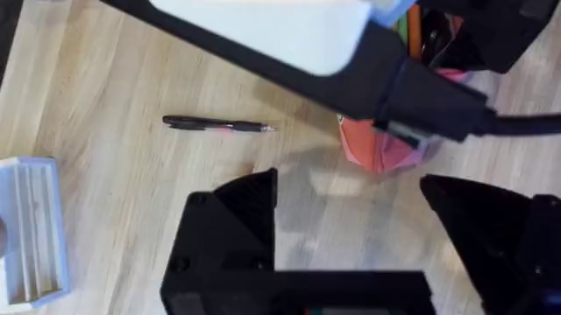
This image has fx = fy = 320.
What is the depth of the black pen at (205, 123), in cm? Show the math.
Actual span ≈ 13.3 cm
Opposite edges: (163, 122), (269, 125)
Apparent span = sqrt((269 - 163)^2 + (125 - 122)^2) = 106 px
Depth = focal length * actual span / apparent span = 320 * 13.3 / 106 = 40.2 cm
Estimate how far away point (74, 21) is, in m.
0.446
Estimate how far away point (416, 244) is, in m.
0.328
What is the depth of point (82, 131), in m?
0.431
